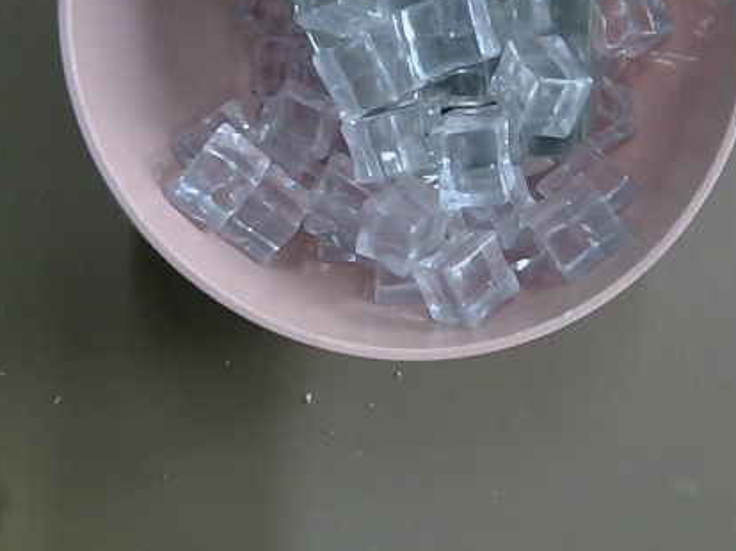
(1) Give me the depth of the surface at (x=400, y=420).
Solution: 33.6 cm
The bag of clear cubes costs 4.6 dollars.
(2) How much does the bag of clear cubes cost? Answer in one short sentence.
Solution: The bag of clear cubes costs 4.6 dollars.
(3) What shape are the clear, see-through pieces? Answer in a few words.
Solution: Roughly cube-shaped
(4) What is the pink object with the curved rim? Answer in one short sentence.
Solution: The pink object is a bowl.
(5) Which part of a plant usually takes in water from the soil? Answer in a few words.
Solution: The roots
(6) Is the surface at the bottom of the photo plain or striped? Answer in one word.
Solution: Plain
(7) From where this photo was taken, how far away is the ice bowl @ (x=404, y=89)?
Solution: 24.5 cm
